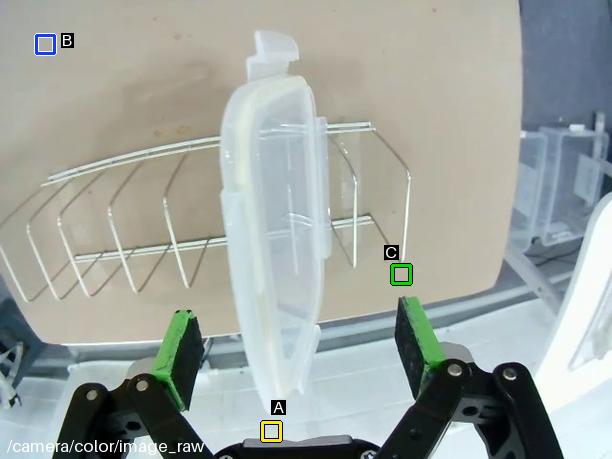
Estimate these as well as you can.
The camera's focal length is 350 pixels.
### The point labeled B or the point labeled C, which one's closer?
the point labeled B

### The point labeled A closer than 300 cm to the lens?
yes

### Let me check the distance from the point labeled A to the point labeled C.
115.0 cm

